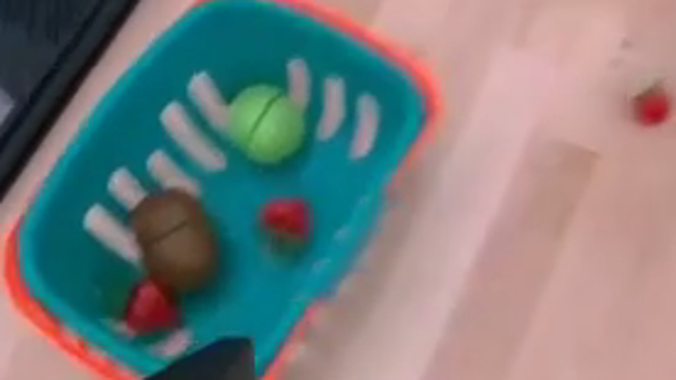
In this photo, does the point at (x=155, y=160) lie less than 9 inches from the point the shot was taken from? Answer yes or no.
no
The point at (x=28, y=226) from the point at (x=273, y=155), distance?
Approximately 6.0 inches.
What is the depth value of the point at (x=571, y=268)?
19.8 inches from the camera.
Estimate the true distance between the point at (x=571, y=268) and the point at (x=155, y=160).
roughly 10.7 inches
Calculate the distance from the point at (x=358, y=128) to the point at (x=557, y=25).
Straight line: 6.7 inches.
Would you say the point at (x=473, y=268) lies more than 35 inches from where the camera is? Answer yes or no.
no
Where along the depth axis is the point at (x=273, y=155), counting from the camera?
Around 20.4 inches.
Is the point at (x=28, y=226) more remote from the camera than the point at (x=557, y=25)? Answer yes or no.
no
